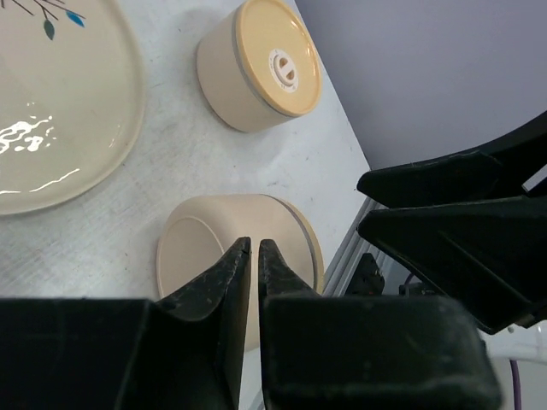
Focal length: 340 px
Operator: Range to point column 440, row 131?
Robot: ~54.5 cm
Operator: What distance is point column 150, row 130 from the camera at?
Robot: ~28.3 cm
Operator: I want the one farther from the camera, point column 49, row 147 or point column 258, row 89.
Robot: Point column 258, row 89
